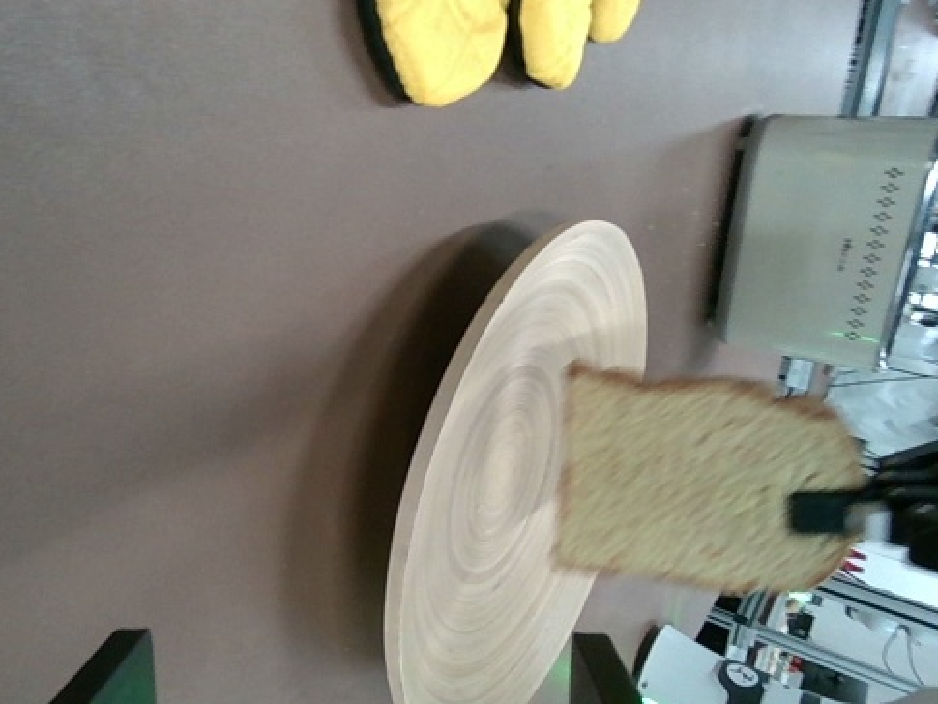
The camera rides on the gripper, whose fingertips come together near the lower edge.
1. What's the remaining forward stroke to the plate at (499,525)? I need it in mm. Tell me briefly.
282 mm forward.
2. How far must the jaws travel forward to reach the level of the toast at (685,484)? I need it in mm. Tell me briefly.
Something like 232 mm.
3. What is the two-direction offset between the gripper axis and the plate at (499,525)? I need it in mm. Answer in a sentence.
To center the plate at (499,525) on the tool axis, the gripper moves 64 mm to the right and 39 mm down.
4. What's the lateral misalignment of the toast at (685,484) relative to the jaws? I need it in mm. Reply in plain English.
156 mm to the right to line up with the toast at (685,484).
